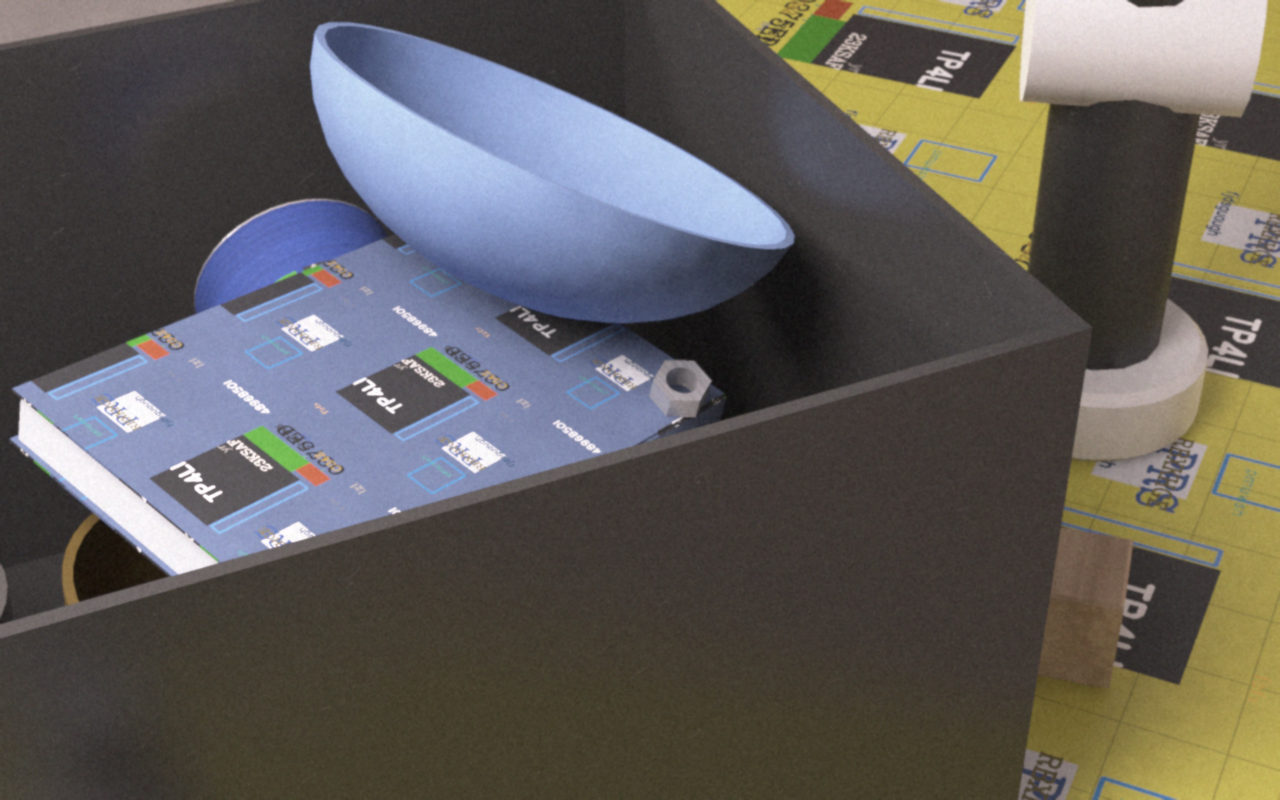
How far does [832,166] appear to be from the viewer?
0.67 meters

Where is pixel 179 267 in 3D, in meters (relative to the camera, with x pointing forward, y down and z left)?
(0.776, -0.050, 0.173)

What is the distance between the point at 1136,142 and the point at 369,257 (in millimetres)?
314

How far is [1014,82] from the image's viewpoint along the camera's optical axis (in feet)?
3.80

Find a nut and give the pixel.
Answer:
(682,377)

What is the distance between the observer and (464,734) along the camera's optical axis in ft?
1.79

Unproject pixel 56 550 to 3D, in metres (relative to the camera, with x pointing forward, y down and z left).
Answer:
(0.821, 0.060, 0.232)

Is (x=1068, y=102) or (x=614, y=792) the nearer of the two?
(x=614, y=792)

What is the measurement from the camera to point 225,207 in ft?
2.53

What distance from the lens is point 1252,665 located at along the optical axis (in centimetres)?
77.6

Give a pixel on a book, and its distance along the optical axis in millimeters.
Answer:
[335,407], 614 millimeters

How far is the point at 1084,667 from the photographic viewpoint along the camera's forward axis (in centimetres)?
76.2

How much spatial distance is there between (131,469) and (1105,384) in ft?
1.45

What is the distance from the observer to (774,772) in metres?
0.61

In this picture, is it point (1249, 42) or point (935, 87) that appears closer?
point (1249, 42)

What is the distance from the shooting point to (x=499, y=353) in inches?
25.75

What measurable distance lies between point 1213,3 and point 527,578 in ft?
1.28

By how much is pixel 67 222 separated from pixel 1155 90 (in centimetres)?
40.8

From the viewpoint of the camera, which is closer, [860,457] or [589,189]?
[860,457]
